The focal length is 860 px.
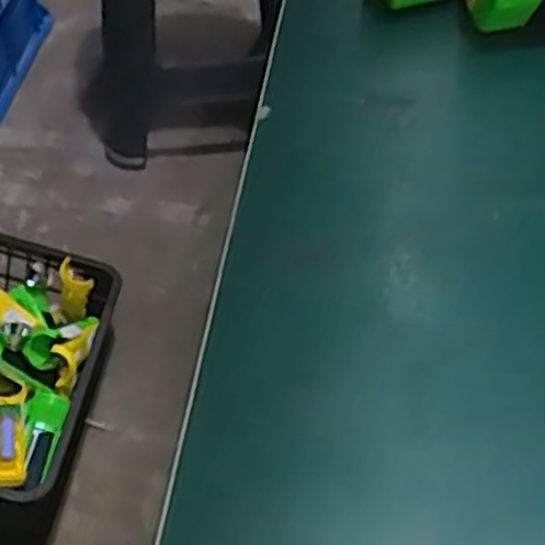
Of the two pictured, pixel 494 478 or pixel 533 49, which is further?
pixel 533 49

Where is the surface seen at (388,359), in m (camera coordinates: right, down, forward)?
(0.045, 0.035, 0.348)

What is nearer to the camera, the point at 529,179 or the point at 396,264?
the point at 396,264

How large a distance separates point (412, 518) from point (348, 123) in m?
0.217

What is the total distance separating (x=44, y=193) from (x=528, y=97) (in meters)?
1.141

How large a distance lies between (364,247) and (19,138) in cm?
131.5

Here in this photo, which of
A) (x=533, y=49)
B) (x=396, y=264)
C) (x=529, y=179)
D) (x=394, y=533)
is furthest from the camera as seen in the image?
(x=533, y=49)

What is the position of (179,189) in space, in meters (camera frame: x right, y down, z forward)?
(-0.163, -0.144, 1.493)

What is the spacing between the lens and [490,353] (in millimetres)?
347

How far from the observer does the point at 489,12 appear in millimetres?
485

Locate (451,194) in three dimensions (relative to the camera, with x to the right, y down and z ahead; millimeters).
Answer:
(81, -36, 414)

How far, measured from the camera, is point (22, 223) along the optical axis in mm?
1472

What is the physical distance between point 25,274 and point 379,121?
0.858m

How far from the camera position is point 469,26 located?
0.512 m

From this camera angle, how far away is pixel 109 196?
1479 mm

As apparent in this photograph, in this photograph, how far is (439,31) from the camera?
0.511 meters

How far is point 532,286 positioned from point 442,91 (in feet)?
0.472

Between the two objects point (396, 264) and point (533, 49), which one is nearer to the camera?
point (396, 264)

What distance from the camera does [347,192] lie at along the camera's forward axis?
420 millimetres

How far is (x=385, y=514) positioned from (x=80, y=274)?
920 millimetres

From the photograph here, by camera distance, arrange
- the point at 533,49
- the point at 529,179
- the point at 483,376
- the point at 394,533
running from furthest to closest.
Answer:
1. the point at 533,49
2. the point at 529,179
3. the point at 483,376
4. the point at 394,533

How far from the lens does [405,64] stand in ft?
1.593

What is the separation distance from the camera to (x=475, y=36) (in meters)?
0.506
